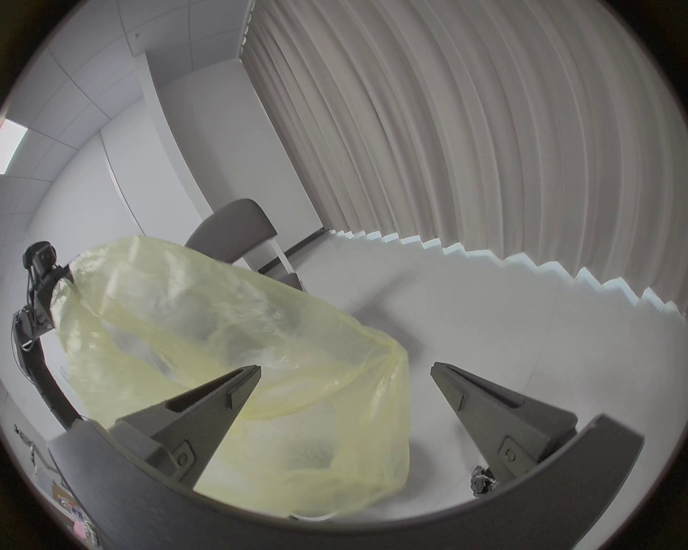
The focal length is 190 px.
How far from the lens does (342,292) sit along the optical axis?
4.221 ft

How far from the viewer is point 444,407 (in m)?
0.486

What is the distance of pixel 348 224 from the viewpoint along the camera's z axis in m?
1.979

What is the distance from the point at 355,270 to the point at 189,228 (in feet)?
4.953

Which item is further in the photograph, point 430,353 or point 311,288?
point 311,288

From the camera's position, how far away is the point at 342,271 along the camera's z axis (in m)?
1.521

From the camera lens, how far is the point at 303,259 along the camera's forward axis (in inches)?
85.16

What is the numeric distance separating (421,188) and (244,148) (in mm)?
2109

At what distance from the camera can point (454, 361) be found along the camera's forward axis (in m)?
0.595

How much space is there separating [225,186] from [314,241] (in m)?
1.360

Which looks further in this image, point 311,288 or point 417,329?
point 311,288

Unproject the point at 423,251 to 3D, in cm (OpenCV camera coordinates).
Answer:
(57.5, -17.7, 128.9)

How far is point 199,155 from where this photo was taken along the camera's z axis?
62.15 inches

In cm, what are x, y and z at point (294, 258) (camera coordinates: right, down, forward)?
(-64.0, -21.3, 232.1)

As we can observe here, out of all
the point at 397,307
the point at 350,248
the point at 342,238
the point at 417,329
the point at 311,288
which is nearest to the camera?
the point at 417,329

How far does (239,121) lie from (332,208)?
164.6 centimetres

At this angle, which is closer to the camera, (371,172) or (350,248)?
(371,172)

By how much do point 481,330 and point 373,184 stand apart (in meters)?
1.262

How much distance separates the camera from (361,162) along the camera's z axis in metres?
1.312

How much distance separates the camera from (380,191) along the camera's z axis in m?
1.403

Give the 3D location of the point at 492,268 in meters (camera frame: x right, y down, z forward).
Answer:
(0.810, -0.036, 0.848)

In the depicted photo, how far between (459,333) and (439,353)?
125 mm

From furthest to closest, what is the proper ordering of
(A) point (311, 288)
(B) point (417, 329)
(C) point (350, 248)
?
(C) point (350, 248)
(A) point (311, 288)
(B) point (417, 329)
